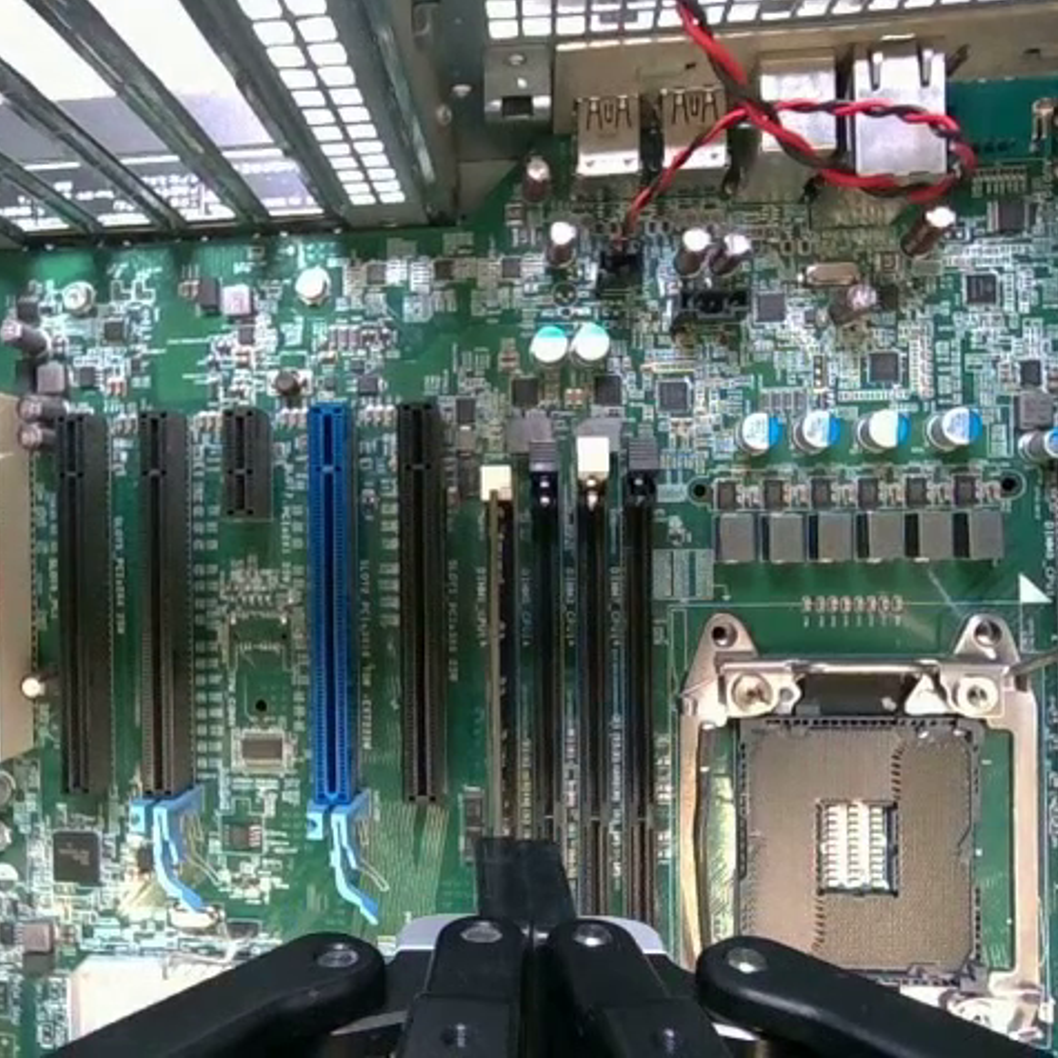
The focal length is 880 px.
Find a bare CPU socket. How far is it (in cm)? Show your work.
Position in the image: (859, 823)
Endpoints: (681, 822), (1041, 828)
Size in pixels = sqrt((1041 - 681)^2 + (828 - 822)^2) = 360 px
Physical size: about 7.8 cm
Depth = focal length * physical size / size in pixels = 880 * 7.8 / 360 = 19.1 cm
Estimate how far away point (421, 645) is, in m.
0.197
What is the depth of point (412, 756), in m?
0.196
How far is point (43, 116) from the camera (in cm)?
15.2
